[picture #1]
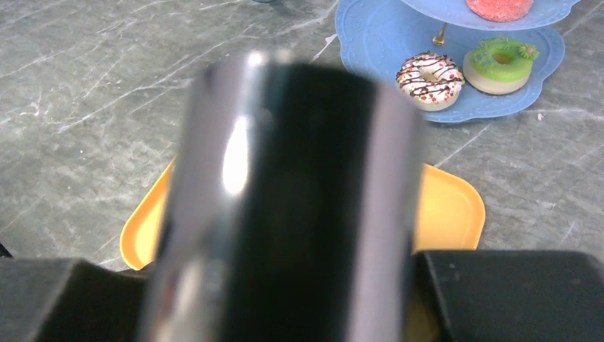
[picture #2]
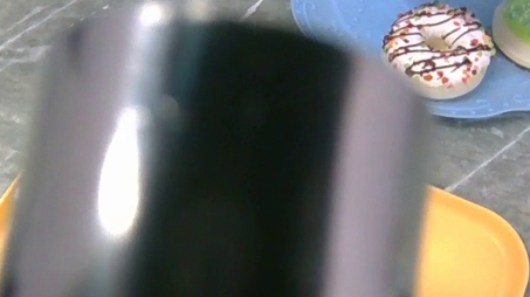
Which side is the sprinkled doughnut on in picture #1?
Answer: right
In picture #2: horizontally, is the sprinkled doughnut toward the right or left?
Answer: right
